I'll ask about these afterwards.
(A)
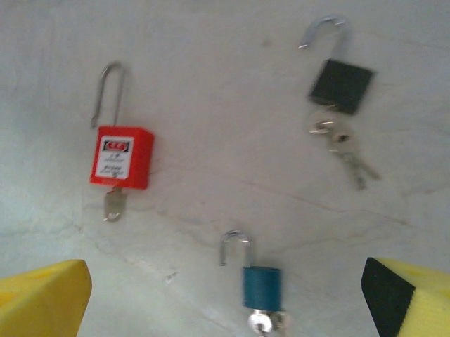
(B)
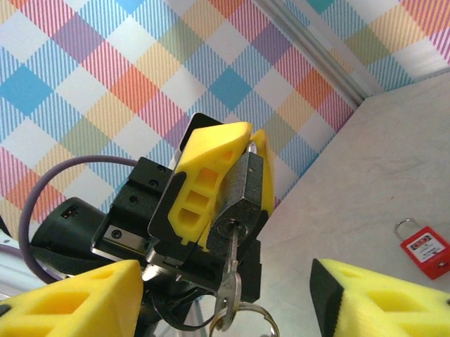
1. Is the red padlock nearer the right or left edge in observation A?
left
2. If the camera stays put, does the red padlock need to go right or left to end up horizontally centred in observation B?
left
